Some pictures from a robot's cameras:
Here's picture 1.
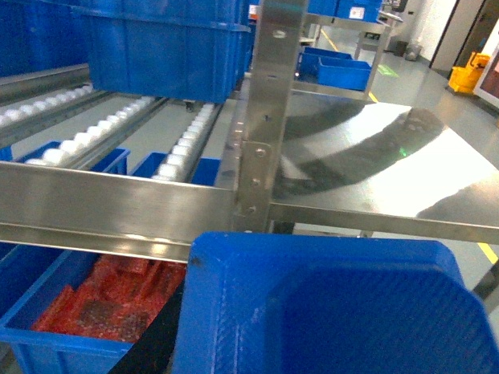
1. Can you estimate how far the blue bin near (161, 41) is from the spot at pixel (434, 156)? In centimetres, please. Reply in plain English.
The estimated distance from the blue bin near (161, 41) to the spot at pixel (434, 156) is 67.6 centimetres.
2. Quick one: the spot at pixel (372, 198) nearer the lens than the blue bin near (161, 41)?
Yes
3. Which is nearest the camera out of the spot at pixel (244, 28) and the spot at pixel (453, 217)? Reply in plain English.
Looking at the spot at pixel (244, 28) and the spot at pixel (453, 217), the camera sits closer to the spot at pixel (453, 217).
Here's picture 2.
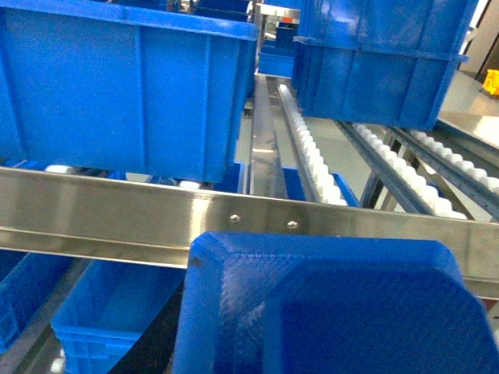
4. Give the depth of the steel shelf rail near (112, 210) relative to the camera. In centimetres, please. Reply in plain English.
From the look of it, the steel shelf rail near (112, 210) is 31.4 centimetres from the camera.
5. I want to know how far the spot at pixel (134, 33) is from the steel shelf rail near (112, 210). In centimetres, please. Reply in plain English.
The spot at pixel (134, 33) and the steel shelf rail near (112, 210) sit about 16.4 centimetres from each other.
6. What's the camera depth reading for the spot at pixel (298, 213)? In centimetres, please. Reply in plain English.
Looking through the camera, the spot at pixel (298, 213) is about 31.8 centimetres away.
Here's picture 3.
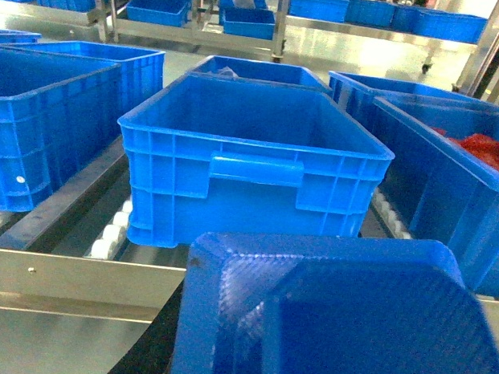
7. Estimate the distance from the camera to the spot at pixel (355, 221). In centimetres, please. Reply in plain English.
The spot at pixel (355, 221) appears at a camera distance of 40.7 centimetres.
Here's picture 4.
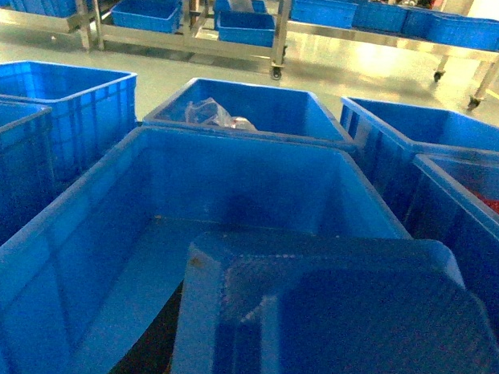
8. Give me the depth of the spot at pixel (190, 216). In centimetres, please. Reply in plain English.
The estimated depth of the spot at pixel (190, 216) from the camera is 54.7 centimetres.
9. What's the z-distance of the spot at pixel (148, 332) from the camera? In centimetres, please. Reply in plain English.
The spot at pixel (148, 332) sits 8.5 centimetres from the camera.
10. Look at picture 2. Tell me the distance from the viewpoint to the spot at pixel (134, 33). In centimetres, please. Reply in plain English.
The spot at pixel (134, 33) sits 29.4 centimetres from the camera.
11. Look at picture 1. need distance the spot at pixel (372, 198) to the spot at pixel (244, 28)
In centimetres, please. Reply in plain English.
A straight line from the spot at pixel (372, 198) to the spot at pixel (244, 28) would be 49.2 centimetres long.
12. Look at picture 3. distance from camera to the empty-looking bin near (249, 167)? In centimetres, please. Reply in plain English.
The estimated depth of the empty-looking bin near (249, 167) from the camera is 35.9 centimetres.
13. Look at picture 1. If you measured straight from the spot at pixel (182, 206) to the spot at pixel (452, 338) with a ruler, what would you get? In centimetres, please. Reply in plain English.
The estimated distance from the spot at pixel (452, 338) to the spot at pixel (182, 206) is 26.8 centimetres.
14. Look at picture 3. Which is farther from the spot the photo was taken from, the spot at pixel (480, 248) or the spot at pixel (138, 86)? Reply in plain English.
Of the spot at pixel (480, 248) and the spot at pixel (138, 86), the camera is farther from the spot at pixel (138, 86).
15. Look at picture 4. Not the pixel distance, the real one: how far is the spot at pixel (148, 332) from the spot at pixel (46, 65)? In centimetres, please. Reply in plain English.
Measured point to point, the spot at pixel (148, 332) and the spot at pixel (46, 65) are 104.1 centimetres apart.
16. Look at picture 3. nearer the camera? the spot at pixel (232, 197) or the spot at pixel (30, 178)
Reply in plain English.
Depth-wise, of the spot at pixel (232, 197) and the spot at pixel (30, 178), the nearer is the spot at pixel (232, 197).
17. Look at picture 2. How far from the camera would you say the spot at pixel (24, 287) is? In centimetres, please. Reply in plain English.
The image puts the spot at pixel (24, 287) at a depth of 72.5 centimetres.
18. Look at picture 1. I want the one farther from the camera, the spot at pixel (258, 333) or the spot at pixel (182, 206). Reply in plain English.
Between the spot at pixel (258, 333) and the spot at pixel (182, 206), the one lying at greater depth is the spot at pixel (182, 206).
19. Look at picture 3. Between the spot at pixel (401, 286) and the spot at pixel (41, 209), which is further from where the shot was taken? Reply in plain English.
Given the spot at pixel (41, 209) and the spot at pixel (401, 286), the farther one from the lens is the spot at pixel (41, 209).
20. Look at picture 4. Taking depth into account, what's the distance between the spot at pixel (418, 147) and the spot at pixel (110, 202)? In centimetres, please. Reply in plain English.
The spot at pixel (110, 202) lies at a distance from the spot at pixel (418, 147) of about 46.6 centimetres.
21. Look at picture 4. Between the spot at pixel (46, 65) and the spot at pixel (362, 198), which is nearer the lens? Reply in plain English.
Measured from the camera, the closer of the spot at pixel (362, 198) and the spot at pixel (46, 65) is the spot at pixel (362, 198).
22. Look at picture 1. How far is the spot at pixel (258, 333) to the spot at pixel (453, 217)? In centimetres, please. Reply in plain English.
Measured point to point, the spot at pixel (258, 333) and the spot at pixel (453, 217) are 58.9 centimetres apart.
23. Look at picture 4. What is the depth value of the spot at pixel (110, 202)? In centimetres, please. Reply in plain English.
The spot at pixel (110, 202) is at a depth of 37.4 centimetres.
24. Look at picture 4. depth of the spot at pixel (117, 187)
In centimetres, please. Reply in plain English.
The spot at pixel (117, 187) has a depth from the camera of 39.0 centimetres.
